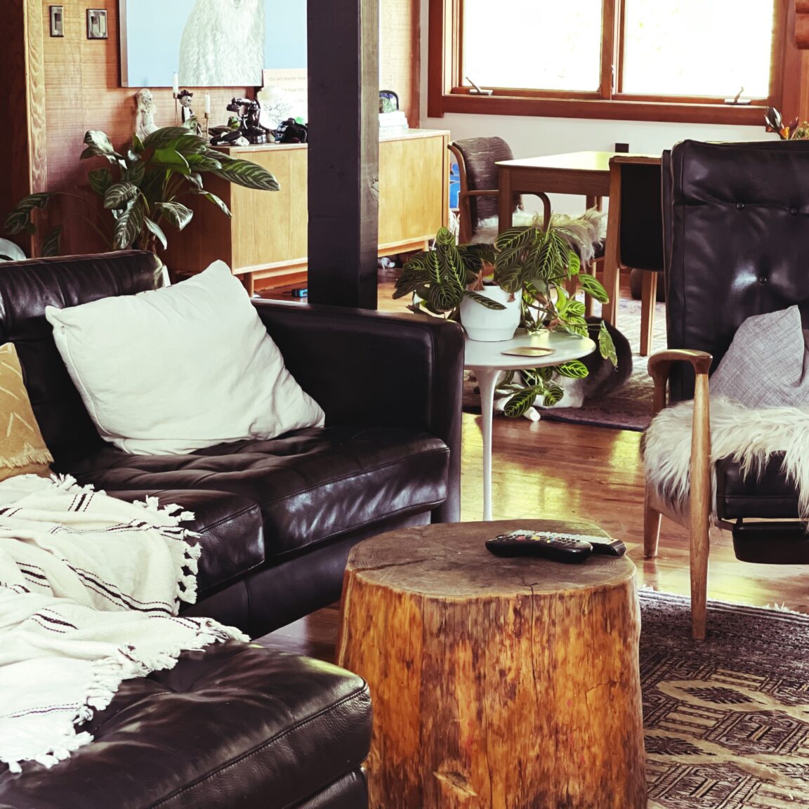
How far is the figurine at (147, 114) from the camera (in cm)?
815.4
